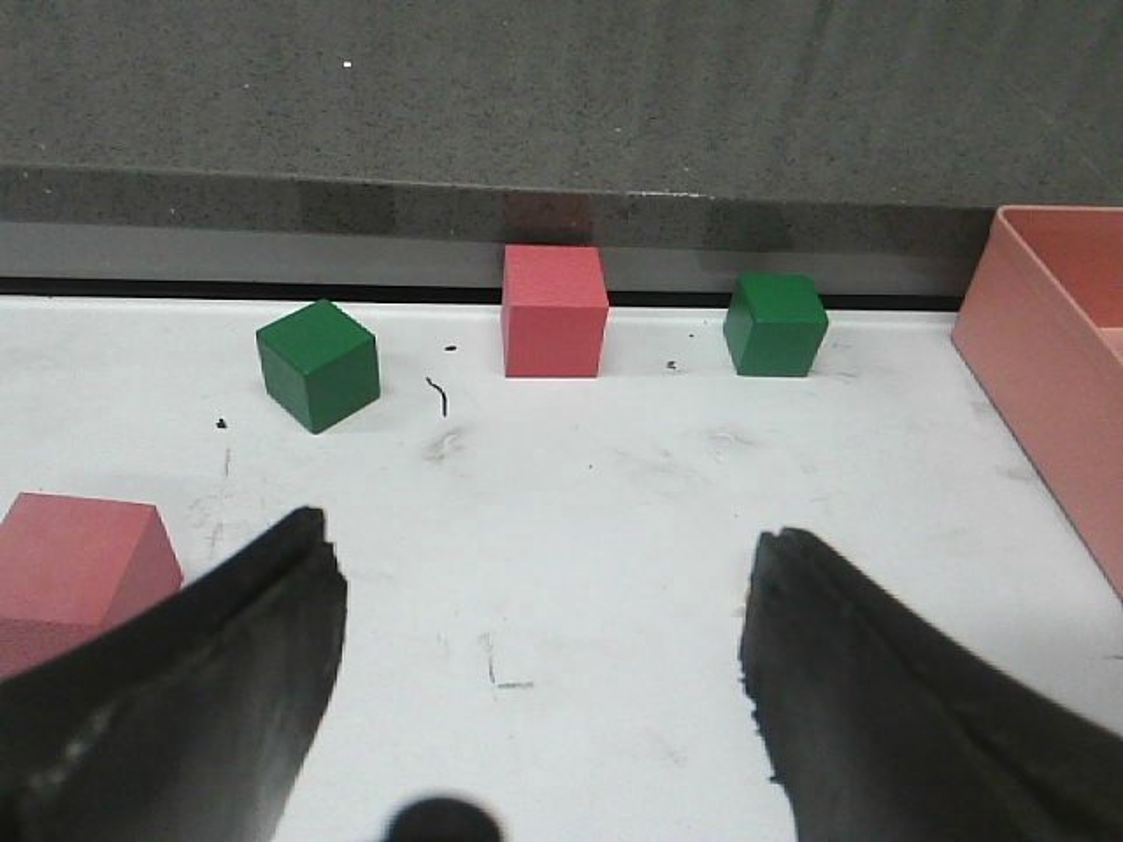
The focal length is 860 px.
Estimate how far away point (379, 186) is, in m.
0.522
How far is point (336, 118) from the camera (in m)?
0.565
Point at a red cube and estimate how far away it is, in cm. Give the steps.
Position in the image: (555, 299)
Endpoints: (554, 246), (554, 376)
Size in pixels = 376 - 246 = 130 px
Physical size ~ 8.2 cm
Depth = focal length * physical size / size in pixels = 860 * 8.2 / 130 = 54.2 cm
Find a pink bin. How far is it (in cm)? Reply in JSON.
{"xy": [1039, 328], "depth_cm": 51.7}
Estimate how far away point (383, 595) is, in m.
0.427
